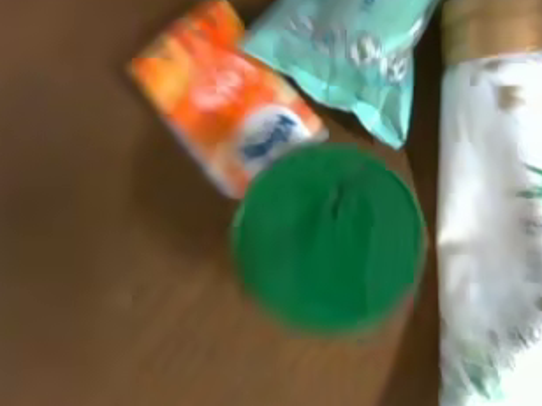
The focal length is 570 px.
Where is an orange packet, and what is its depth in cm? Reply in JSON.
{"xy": [220, 113], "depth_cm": 26.3}
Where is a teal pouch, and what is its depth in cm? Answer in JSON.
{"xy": [358, 34], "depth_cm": 24.6}
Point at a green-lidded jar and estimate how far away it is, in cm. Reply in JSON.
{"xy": [326, 236], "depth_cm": 20.2}
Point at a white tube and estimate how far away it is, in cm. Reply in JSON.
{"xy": [502, 245], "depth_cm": 26.1}
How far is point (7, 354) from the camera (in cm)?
30.1
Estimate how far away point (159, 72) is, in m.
0.263
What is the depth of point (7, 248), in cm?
29.9
